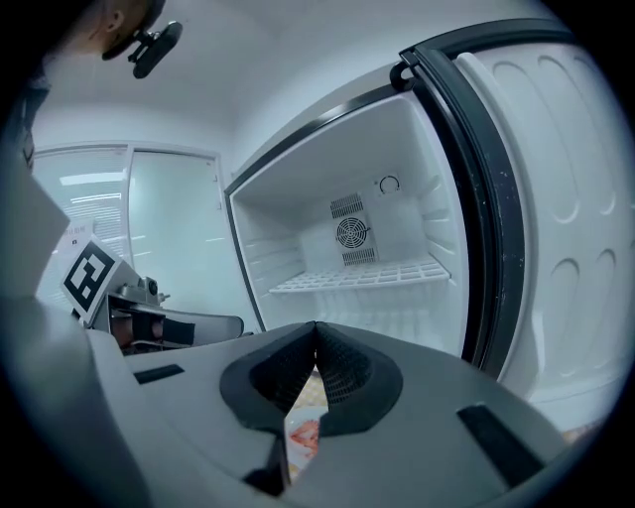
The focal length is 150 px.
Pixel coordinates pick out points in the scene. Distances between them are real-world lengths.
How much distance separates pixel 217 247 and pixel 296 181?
4.576 ft

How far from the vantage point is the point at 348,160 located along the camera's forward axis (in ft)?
0.857

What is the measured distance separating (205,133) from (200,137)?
98 mm

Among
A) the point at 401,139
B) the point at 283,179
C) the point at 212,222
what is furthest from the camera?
the point at 212,222

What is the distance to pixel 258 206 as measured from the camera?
35.8 cm

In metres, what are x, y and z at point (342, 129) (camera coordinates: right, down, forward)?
(0.035, -0.170, 0.175)

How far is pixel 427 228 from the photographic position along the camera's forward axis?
0.861 ft

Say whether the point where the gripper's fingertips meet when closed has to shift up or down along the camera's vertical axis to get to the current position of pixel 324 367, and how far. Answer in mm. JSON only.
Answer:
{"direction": "down", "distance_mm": 28}

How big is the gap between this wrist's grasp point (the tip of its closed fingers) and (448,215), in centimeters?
18.4

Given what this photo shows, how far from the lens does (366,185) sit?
351 mm

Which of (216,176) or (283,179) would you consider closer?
(283,179)

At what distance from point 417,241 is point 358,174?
213 millimetres

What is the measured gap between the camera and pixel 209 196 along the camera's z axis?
51.43 inches

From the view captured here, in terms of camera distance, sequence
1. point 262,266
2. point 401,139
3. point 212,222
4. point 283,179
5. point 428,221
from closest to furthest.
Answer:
point 401,139 < point 428,221 < point 283,179 < point 262,266 < point 212,222

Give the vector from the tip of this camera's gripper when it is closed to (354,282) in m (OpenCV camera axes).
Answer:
(0.070, 0.000, 0.141)

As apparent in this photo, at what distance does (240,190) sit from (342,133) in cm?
22.4

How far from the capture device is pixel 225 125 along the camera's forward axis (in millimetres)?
1397

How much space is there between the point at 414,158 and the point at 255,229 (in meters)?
0.354

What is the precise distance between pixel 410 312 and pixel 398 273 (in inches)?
8.00

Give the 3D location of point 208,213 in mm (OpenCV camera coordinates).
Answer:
(-1090, -372, 1287)

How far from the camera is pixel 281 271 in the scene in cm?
39.0

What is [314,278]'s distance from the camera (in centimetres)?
36.2

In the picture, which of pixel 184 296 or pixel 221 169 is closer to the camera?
pixel 184 296

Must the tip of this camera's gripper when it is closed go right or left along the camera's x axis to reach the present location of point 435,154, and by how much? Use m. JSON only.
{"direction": "right", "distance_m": 0.135}

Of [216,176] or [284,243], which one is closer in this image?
[284,243]

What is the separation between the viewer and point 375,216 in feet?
1.165

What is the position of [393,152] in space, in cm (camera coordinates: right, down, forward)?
(14.5, -18.9, 24.0)
